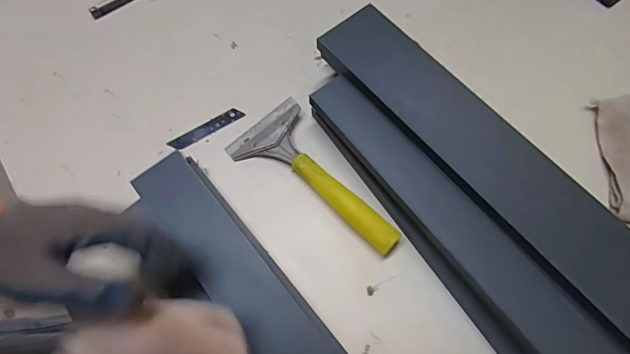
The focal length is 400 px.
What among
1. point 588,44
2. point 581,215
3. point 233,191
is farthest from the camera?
point 588,44

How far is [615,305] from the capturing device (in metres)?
0.347

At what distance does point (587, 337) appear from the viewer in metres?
0.359

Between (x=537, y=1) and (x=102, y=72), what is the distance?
0.586m

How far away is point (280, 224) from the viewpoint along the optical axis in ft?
1.409

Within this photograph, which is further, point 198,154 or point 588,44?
point 588,44

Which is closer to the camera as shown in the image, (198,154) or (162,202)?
(162,202)

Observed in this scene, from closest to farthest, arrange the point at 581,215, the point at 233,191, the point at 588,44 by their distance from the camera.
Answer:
1. the point at 581,215
2. the point at 233,191
3. the point at 588,44

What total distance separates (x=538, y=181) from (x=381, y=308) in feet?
0.656

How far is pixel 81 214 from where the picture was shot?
0.274 meters

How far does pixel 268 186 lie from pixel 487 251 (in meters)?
0.241

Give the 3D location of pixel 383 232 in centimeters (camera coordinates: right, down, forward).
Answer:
(7.1, 5.7, 40.6)

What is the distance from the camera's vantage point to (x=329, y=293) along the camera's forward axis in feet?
1.329

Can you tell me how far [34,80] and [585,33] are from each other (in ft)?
2.372

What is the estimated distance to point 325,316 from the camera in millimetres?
397

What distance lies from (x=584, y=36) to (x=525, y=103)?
0.449 ft

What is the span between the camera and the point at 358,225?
0.422m

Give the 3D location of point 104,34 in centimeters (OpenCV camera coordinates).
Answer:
(-28.9, -19.6, 54.5)

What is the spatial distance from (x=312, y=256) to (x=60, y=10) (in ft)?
1.602

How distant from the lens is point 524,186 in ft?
1.293

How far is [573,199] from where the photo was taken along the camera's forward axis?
37.7 cm

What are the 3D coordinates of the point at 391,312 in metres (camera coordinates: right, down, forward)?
(0.078, 0.137, 0.402)
